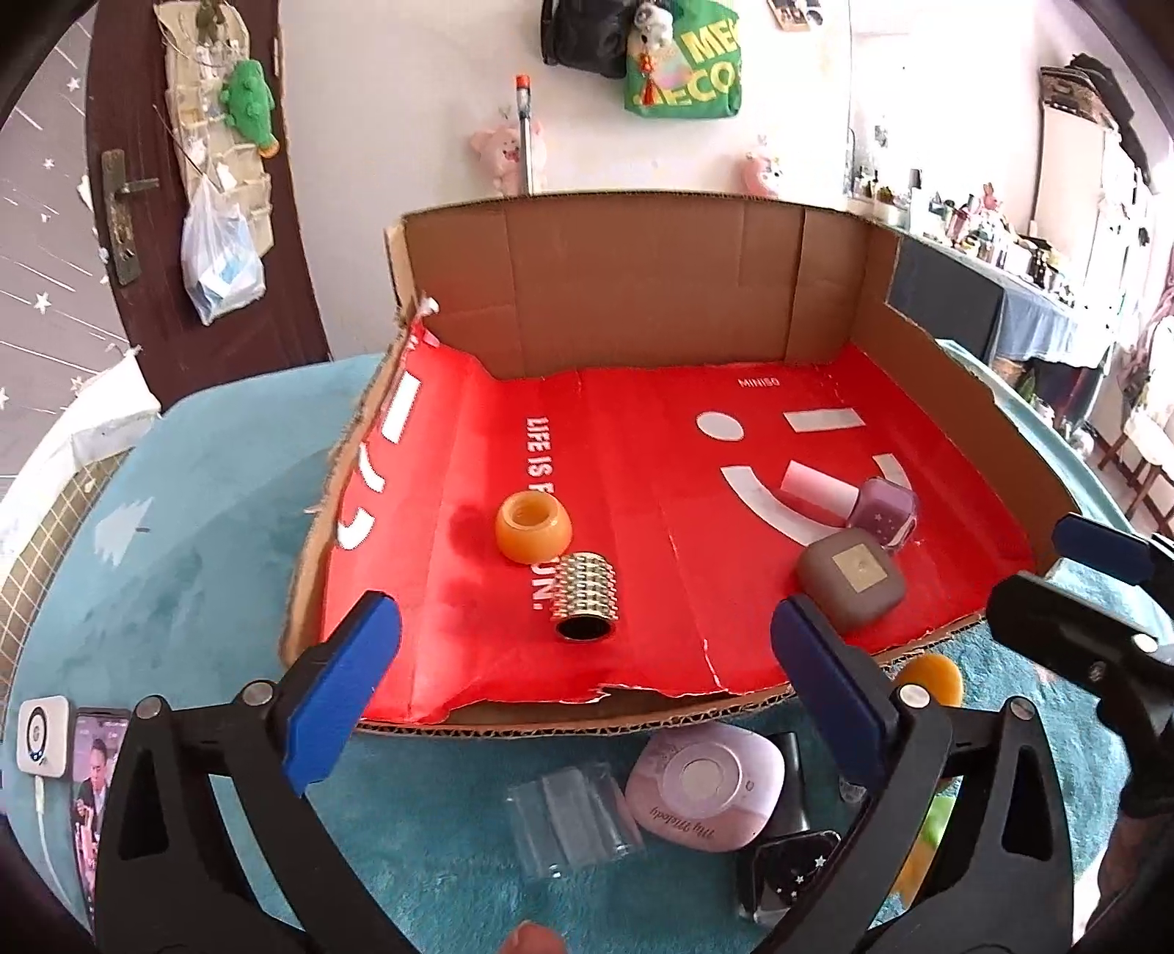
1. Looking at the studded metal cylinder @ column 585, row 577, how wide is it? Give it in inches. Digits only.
1.0
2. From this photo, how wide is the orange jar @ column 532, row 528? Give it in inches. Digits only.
1.4
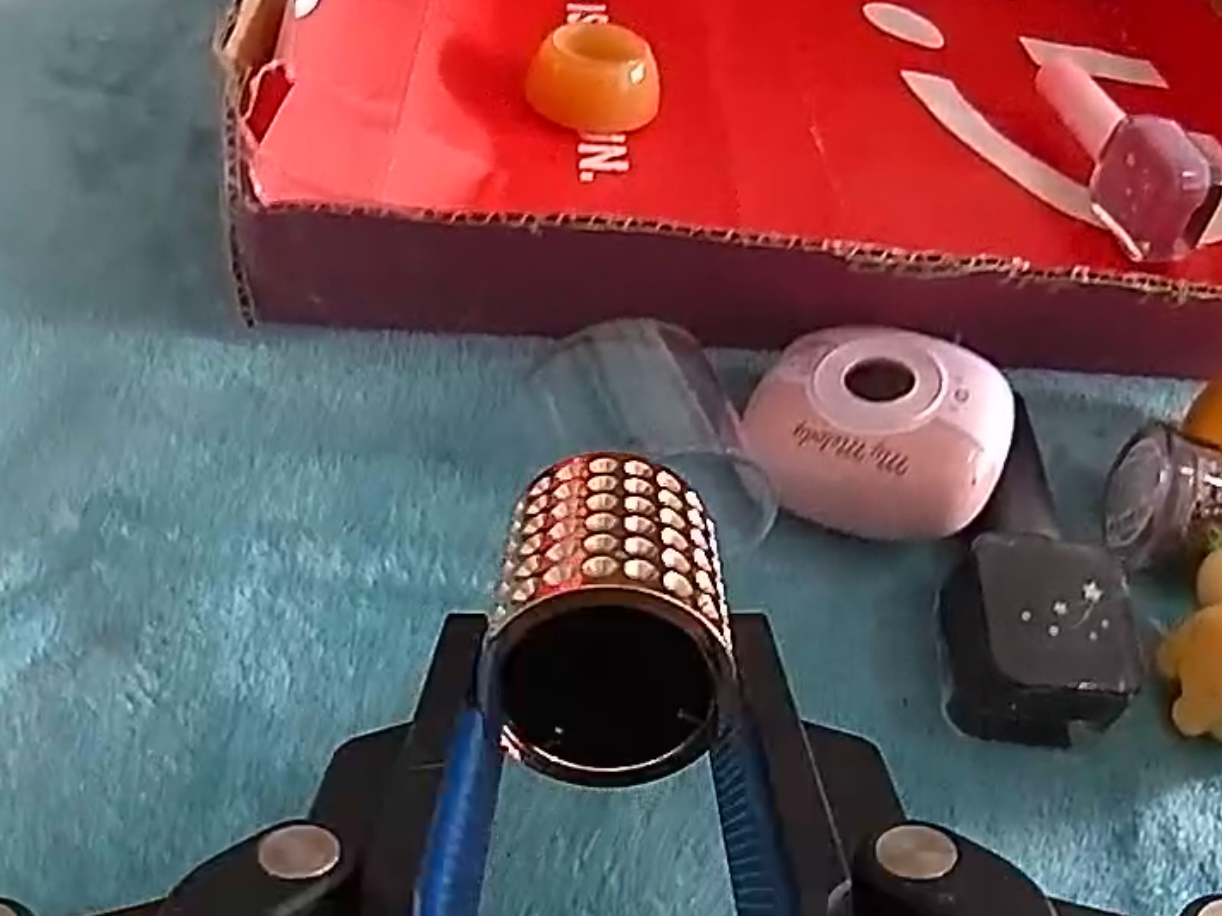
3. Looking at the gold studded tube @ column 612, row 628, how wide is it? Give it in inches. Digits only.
0.9
